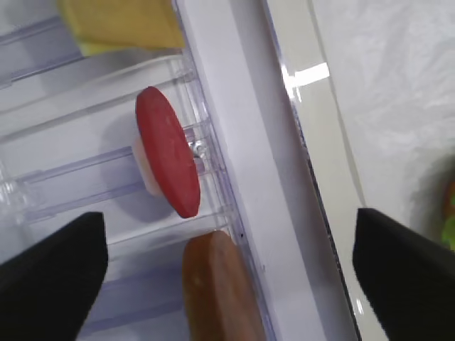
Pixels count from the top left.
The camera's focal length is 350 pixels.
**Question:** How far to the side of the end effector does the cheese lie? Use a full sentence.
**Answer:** With respect to the gripper tips, the lateral displacement of the cheese is 6.2 centimetres left.

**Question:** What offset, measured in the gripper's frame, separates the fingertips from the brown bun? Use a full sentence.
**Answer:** In gripper coordinates, the offset from the fingertips to the brown bun is 0.6 centimetres left, 6.0 centimetres down and 3.8 centimetres forward.

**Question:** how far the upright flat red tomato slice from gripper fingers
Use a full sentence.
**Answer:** The straight-line distance between the gripper tips and the upright flat red tomato slice is 8.1 centimetres.

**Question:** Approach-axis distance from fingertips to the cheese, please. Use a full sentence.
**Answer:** The fingertips would draw even with the cheese after a forward move of 10.8 centimetres.

